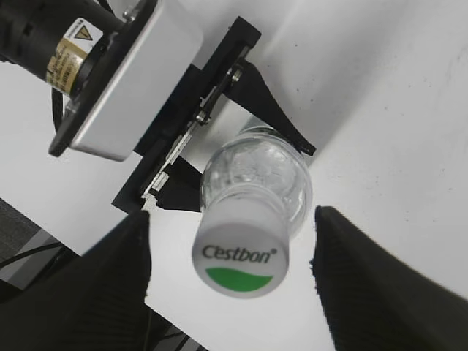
1. For a 7 cm opening, is the cap narrow enough? Yes or no?
yes
2. So how far away from us is the cap in this picture?
11.3 cm
